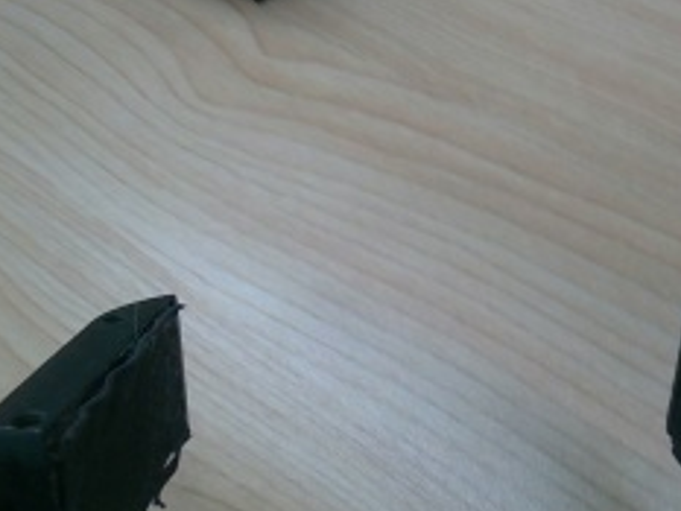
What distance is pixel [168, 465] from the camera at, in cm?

9.1 cm

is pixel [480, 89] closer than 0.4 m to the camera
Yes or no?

yes

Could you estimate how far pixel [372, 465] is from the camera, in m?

0.132 m

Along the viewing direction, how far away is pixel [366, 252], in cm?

15.8 cm

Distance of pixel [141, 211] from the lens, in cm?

17.4 cm

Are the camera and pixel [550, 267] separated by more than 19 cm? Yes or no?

no

